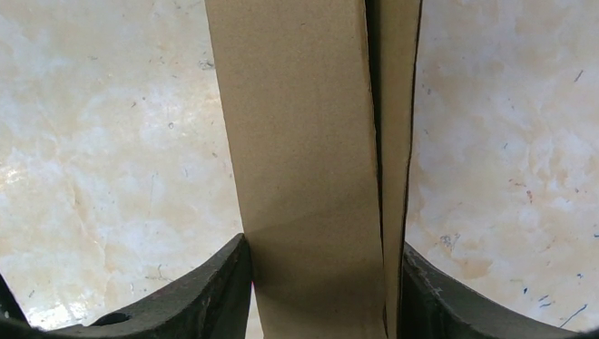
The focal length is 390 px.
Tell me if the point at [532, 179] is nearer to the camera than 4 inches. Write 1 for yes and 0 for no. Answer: 0
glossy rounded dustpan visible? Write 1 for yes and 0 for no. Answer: 0
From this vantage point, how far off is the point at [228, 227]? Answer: 9.3 inches
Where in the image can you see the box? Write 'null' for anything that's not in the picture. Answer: [310, 150]
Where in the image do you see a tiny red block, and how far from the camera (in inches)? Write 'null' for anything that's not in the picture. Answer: null
